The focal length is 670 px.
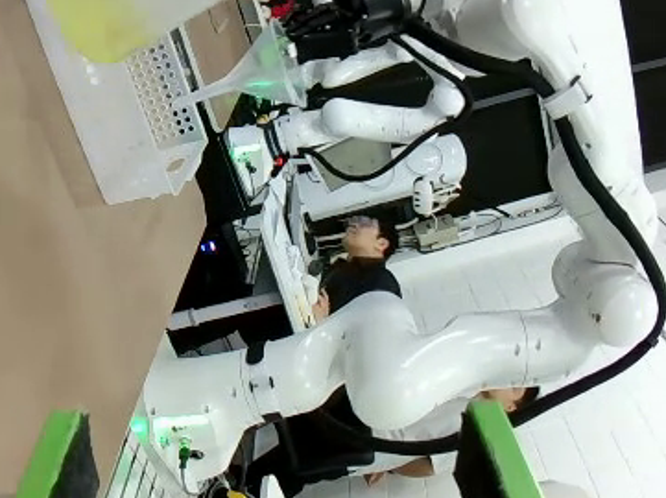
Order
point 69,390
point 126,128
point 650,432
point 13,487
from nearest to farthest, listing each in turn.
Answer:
point 13,487
point 69,390
point 126,128
point 650,432

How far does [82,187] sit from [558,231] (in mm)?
4552

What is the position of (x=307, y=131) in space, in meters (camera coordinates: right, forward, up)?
(-0.075, 1.973, 0.349)

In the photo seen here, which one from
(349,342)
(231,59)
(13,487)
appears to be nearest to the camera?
(13,487)

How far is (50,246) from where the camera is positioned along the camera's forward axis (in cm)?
50.1

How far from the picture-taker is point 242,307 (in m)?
2.15

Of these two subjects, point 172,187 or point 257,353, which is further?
point 257,353

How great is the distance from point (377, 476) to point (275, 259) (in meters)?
1.67

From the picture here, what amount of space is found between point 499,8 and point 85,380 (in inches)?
21.70

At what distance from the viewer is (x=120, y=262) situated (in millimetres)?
636

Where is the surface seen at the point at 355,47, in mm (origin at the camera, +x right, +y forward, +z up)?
(27, 723, 225)

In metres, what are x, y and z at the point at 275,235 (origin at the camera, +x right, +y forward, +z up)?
(-0.177, 2.075, 0.043)

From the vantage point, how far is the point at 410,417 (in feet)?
2.72

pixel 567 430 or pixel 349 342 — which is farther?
pixel 567 430

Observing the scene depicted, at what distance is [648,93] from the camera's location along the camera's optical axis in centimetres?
426.3

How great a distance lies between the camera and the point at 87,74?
57.5cm

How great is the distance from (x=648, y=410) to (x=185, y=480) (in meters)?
2.68

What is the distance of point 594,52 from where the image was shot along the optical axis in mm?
4095

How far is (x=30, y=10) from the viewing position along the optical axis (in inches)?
21.66

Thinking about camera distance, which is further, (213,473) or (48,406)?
(213,473)

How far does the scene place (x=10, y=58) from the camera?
0.50 m

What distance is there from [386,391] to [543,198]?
4.38m

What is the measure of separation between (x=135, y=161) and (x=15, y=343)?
24.5 centimetres
